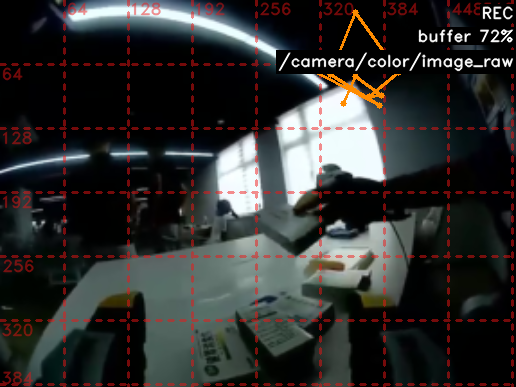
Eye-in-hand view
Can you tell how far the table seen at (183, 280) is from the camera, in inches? 21 in
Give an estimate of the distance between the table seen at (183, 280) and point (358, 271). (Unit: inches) 20 in
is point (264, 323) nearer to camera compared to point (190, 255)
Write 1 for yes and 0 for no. 1
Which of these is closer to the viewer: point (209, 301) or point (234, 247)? point (209, 301)
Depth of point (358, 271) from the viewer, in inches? 14 in
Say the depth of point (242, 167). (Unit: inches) 179 in
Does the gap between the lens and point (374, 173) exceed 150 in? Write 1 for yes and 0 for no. 0
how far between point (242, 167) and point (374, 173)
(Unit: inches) 122 in
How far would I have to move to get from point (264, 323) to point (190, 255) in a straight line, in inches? 33 in
